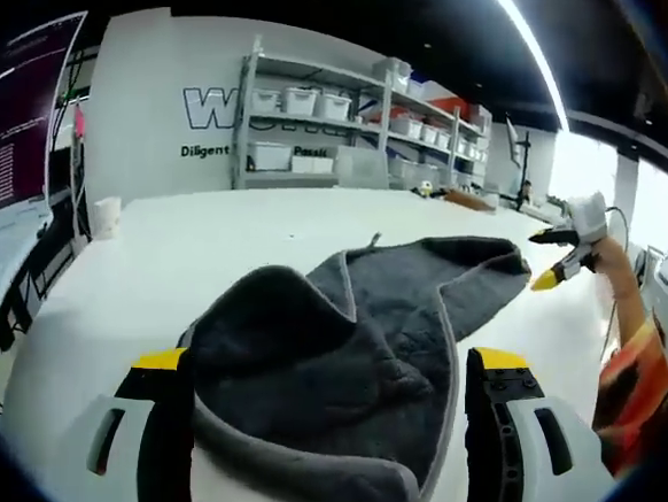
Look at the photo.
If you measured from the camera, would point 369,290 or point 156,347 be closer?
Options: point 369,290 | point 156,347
point 156,347
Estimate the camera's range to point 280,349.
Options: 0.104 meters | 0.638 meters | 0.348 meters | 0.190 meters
0.190 meters
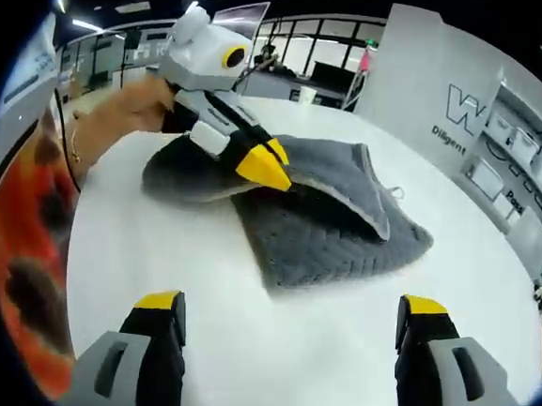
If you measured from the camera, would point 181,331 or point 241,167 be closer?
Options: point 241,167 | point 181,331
point 181,331
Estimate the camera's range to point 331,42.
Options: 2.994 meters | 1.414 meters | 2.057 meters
2.994 meters
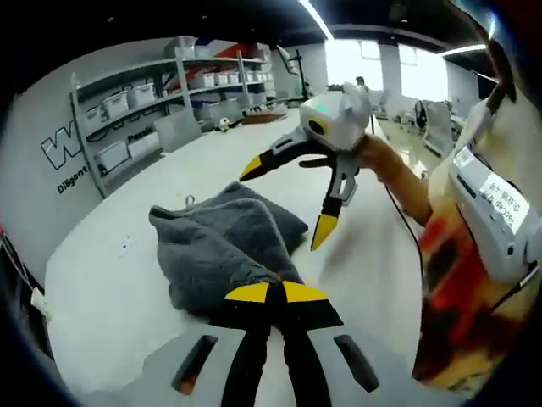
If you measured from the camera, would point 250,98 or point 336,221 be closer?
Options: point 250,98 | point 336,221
point 336,221
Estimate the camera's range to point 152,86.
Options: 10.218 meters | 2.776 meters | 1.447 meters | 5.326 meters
1.447 meters
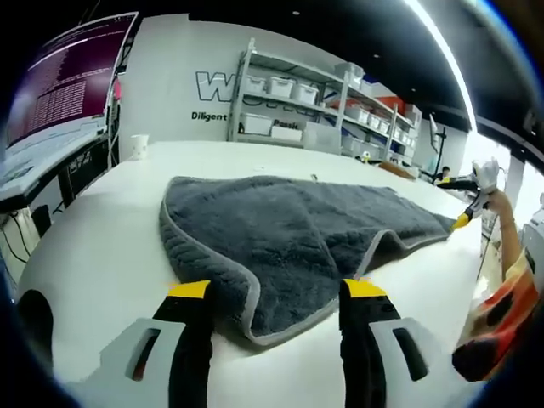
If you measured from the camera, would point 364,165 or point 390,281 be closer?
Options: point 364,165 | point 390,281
point 390,281
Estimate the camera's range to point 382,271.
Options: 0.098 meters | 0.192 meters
0.192 meters
